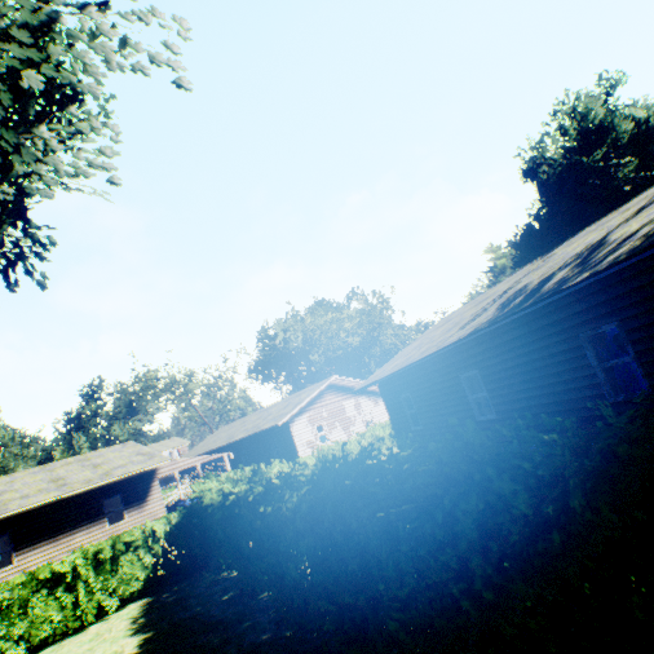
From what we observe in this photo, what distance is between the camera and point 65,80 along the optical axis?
9.23 metres

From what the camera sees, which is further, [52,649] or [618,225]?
[52,649]

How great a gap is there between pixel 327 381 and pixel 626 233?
83.4 ft

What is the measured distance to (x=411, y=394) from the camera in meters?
17.3

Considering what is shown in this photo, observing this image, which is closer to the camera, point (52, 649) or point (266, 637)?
point (266, 637)

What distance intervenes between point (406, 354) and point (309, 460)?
275 inches

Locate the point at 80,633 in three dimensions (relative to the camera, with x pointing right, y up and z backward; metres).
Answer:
(-7.47, -9.41, -12.64)

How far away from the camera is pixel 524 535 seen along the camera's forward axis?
253cm

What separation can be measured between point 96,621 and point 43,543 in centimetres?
1030

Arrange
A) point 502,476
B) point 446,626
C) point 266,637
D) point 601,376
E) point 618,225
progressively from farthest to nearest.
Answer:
point 618,225 > point 601,376 > point 266,637 > point 446,626 > point 502,476

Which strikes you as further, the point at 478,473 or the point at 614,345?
the point at 614,345

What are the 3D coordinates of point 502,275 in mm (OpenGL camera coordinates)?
(33208, 9370, -76919)

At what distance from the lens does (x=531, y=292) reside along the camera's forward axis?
381 inches

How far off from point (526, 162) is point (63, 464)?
68149 millimetres

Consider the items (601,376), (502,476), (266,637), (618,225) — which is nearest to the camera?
(502,476)

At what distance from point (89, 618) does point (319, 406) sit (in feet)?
65.8

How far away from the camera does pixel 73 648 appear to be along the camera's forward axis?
1160 cm

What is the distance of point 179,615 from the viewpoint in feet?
36.4

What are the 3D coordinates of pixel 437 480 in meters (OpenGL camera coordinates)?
(0.96, -1.32, -3.47)

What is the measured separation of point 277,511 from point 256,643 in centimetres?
422

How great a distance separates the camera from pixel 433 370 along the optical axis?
1520 centimetres

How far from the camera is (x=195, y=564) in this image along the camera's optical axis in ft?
50.8

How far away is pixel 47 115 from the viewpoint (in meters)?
11.6
